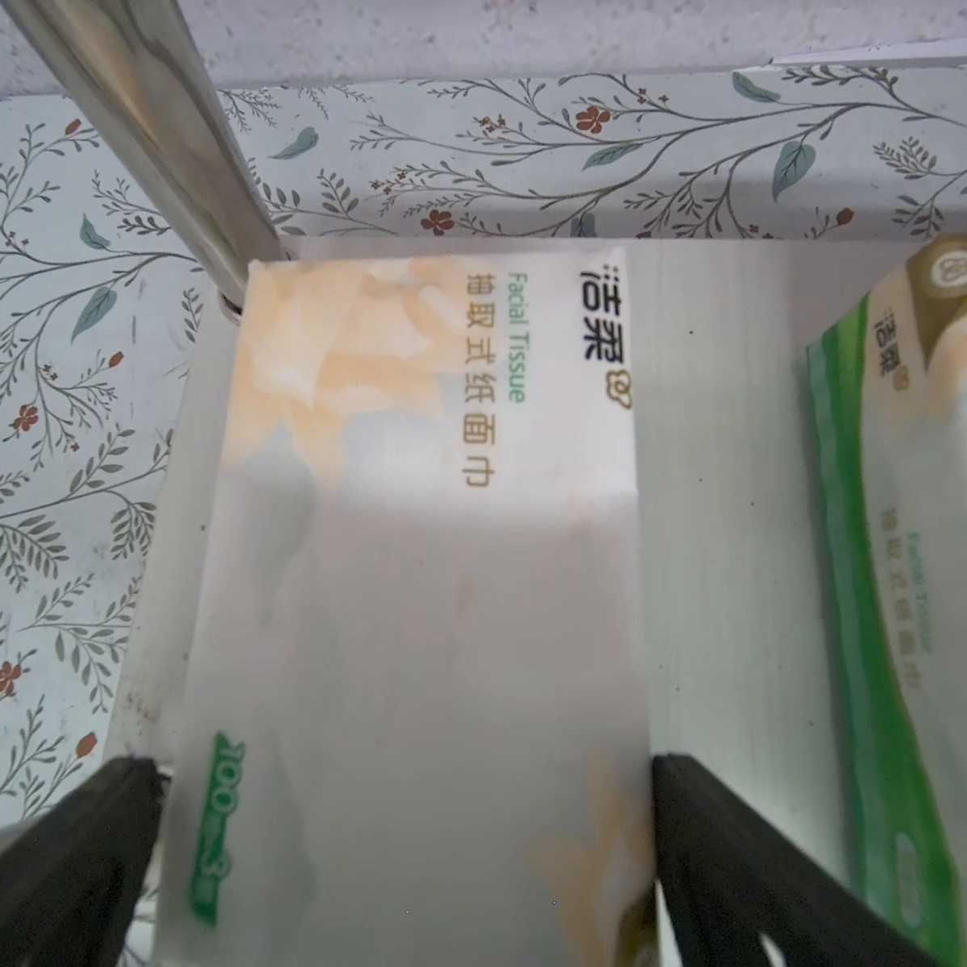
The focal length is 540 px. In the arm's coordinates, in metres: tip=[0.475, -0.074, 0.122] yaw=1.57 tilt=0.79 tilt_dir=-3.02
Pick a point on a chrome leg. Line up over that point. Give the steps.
Chrome leg: at (148, 126)
Where the gripper would land: (415, 785)
Error right in the image ≈ -0.059 m
Error up in the image ≈ 0.130 m
Image right, in the arm's axes = (cos(yaw), sin(yaw)) = (cos(1.57), sin(1.57)) = (0.001, 1.000)
Image up, in the arm's axes = (-sin(yaw), cos(yaw)) = (-1.000, 0.001)
Move = error right × image right + error up × image up = -0.059 × (0.001, 1.000) + 0.130 × (-1.000, 0.001) = (-0.130, -0.059) m
Target = tip + move = (0.475, -0.074) + (-0.130, -0.059) = (0.345, -0.133) m
Distance to move = √((-0.130)² + (-0.059)²) = 0.143 m
Lined up before the move (within 0.02 m)? 0.143 ≥ 0.02, so no
